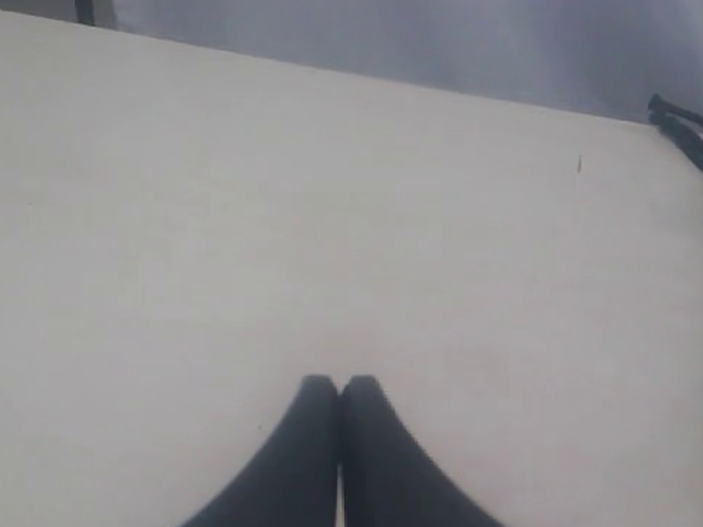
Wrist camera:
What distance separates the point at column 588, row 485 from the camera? 14in
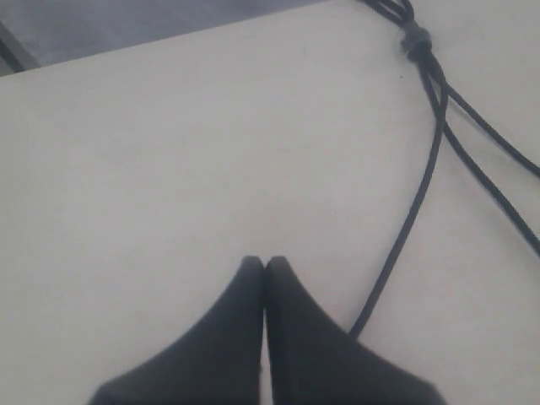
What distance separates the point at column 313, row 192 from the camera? 16in
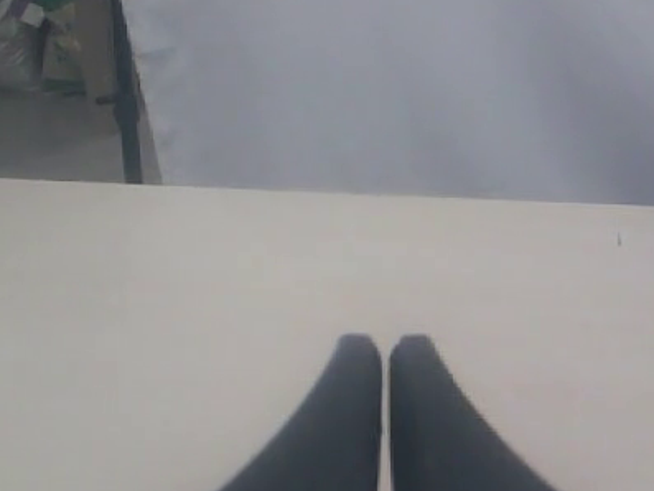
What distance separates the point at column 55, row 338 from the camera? 21in
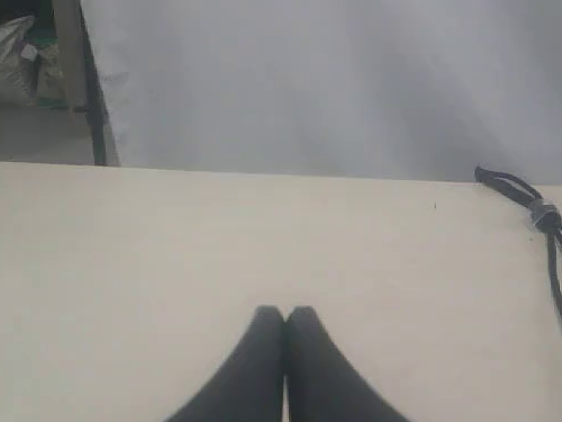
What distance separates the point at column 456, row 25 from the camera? 35in
